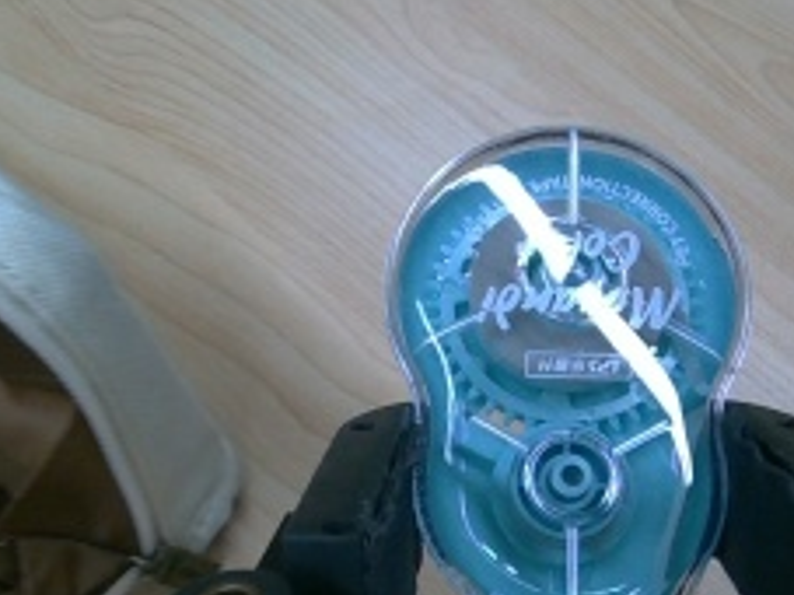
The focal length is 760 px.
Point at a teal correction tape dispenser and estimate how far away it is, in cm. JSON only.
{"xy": [571, 292], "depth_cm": 8.6}
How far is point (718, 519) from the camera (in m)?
0.09
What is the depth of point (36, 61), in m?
0.25
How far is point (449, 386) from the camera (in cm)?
8.7
